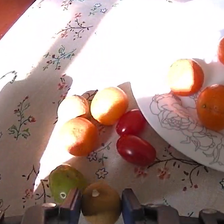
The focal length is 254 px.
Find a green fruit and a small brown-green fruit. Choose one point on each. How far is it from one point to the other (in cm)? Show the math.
Green fruit: pixel (66, 180), depth ≈ 17.9 cm
Small brown-green fruit: pixel (101, 210), depth ≈ 13.2 cm
Offset in the image plane ≈ 2.6 cm
Depth offset = 17.9 - 13.2 = 4.7 cm
Total distance = √(offset in the image plane² + depth offset²) = √(2.6² + 4.7²) = 5.4 cm
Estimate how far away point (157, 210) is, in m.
0.094
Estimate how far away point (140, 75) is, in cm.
21.7
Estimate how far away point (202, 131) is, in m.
0.179
